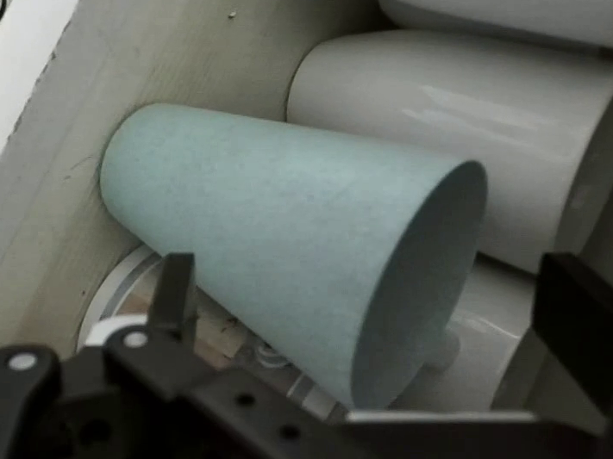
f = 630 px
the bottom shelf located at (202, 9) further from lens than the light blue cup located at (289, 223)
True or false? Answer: True
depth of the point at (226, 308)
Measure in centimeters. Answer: 22.7 cm
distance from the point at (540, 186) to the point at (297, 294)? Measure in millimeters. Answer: 119 mm
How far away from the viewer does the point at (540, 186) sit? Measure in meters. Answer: 0.255 m
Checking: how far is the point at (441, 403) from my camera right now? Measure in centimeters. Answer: 28.9 cm
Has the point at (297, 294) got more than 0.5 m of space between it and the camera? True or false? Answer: False
